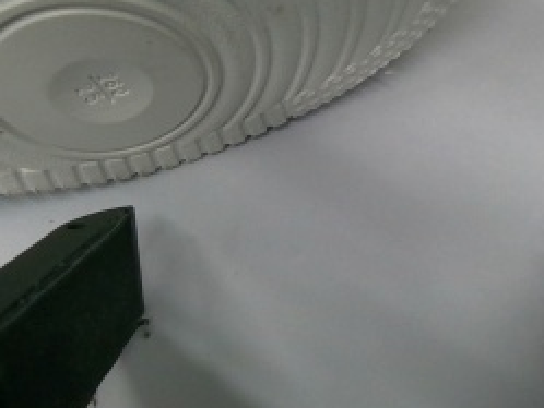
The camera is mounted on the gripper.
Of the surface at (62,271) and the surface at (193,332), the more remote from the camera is the surface at (193,332).
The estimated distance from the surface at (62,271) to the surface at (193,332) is 4.0 cm.
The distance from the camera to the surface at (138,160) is 10.8 cm.
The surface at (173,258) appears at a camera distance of 10.7 cm.
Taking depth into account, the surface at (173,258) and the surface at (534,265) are 7.9 cm apart.
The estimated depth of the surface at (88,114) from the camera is 8.9 cm.
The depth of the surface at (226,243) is 10.9 cm.
